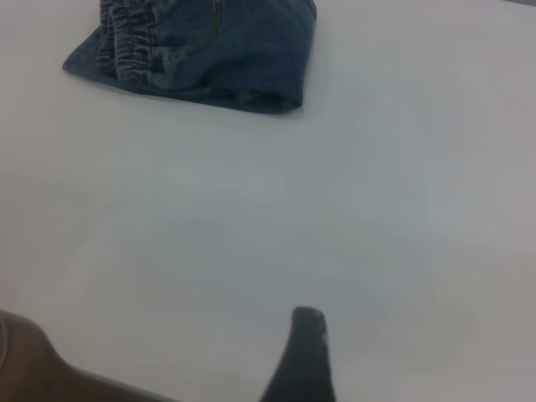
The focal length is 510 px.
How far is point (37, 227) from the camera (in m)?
0.453
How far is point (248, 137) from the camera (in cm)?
50.2
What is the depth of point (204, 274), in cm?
42.7
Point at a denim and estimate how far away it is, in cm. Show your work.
Position in the image: (228, 54)
Endpoints: (69, 56), (308, 56)
Apparent size = 308 - 69 = 239 px
Actual size ~ 25.9 cm
Depth = focal length * actual size / apparent size = 510 * 25.9 / 239 = 55.3 cm
